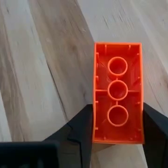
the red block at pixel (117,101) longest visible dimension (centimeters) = 6
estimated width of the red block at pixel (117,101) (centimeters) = 3
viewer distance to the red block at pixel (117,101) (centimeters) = 10
